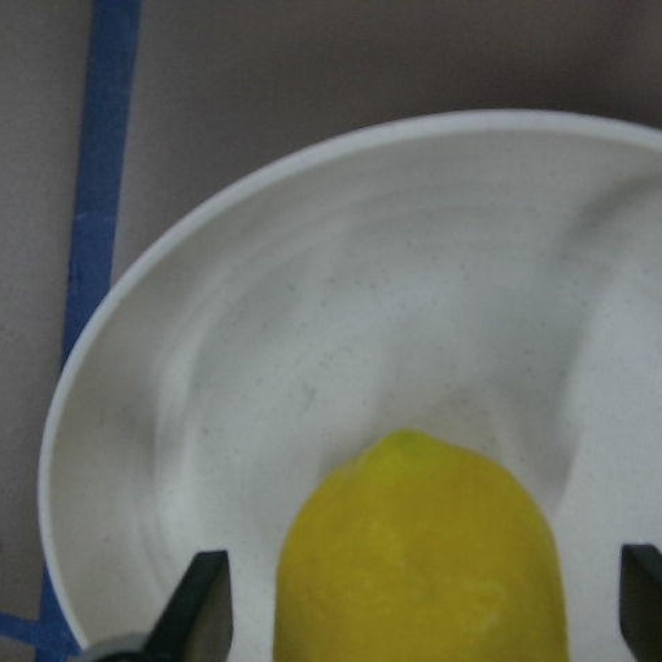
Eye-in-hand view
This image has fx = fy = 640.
the cream plate at (x=482, y=247) in-plane gripper correction ... right: 11 mm, up: 79 mm
hand move to the lemon at (x=418, y=550) ... left: 4 mm, up: 26 mm, back: 48 mm
camera range to the cream plate at (x=482, y=247) ... 139 mm
